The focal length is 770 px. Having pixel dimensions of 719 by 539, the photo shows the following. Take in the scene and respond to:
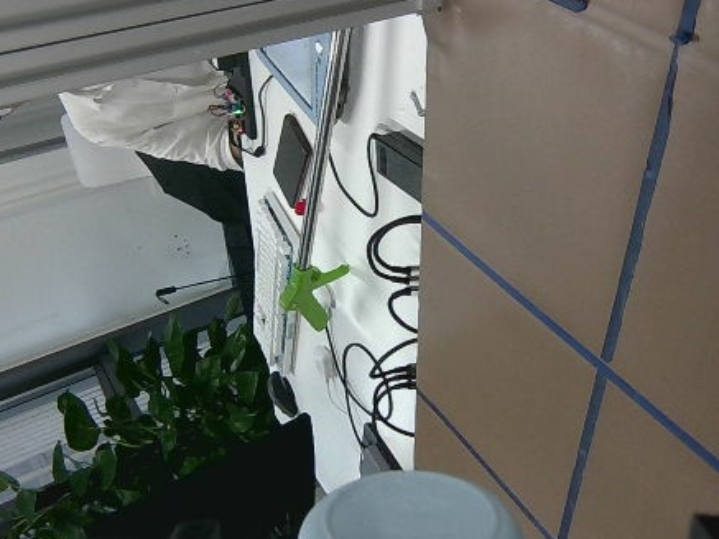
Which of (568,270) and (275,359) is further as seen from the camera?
(275,359)

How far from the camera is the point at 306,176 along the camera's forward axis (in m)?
1.150

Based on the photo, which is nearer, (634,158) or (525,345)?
(634,158)

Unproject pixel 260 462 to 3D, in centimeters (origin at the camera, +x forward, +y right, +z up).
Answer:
(104.8, -13.3, -26.2)

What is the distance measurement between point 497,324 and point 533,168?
0.562ft

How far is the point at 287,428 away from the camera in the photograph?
104.2cm

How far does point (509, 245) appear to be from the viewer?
0.615 meters

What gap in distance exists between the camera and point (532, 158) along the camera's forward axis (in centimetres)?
55.0

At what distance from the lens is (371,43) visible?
845 mm

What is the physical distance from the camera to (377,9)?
1.770 ft

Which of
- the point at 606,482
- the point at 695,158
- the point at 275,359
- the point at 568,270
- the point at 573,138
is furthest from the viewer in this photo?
the point at 275,359

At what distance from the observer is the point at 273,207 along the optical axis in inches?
50.67

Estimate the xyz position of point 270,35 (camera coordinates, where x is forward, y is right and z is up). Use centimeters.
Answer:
(50.8, -5.9, 15.5)

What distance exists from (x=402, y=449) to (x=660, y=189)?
2.454 feet

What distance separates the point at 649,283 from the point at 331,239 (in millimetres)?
695

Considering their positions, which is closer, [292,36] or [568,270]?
[292,36]

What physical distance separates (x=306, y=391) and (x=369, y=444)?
0.291 metres

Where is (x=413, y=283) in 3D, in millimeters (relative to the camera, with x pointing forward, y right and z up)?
(867, 62, -16)

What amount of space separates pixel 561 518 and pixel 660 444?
18.9 cm

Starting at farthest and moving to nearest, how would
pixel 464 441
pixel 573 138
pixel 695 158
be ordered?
1. pixel 464 441
2. pixel 573 138
3. pixel 695 158

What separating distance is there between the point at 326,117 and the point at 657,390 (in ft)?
1.641

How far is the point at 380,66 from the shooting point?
2.771 ft

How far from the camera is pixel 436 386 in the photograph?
0.828m
